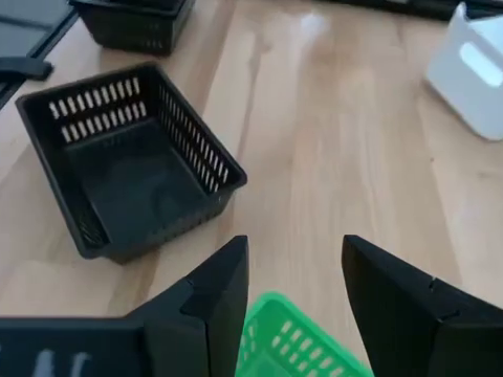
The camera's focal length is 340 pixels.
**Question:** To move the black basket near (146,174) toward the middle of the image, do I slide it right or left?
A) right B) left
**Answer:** A

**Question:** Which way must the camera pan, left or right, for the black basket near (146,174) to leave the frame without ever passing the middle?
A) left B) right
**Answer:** B

